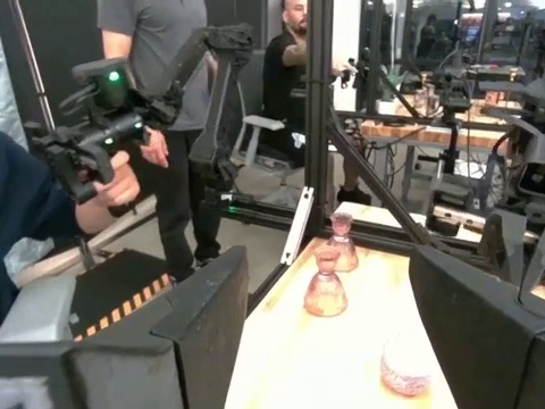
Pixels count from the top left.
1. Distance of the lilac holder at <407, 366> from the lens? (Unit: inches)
16 inches
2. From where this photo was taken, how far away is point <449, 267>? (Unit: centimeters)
9 centimeters
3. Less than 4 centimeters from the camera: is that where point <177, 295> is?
No
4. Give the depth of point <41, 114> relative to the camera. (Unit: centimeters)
200 centimeters
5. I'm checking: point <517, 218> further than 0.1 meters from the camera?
Yes
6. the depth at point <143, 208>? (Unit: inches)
114 inches
